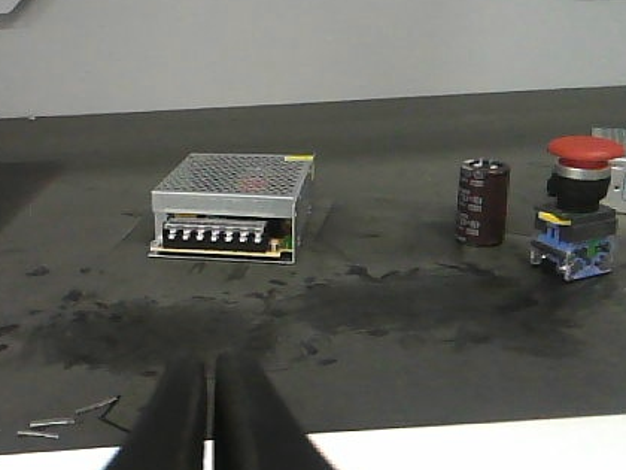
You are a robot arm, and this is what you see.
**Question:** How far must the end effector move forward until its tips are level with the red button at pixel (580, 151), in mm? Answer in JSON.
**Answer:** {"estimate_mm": 285}

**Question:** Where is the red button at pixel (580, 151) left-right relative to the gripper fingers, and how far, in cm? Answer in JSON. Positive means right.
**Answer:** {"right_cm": 20.4}

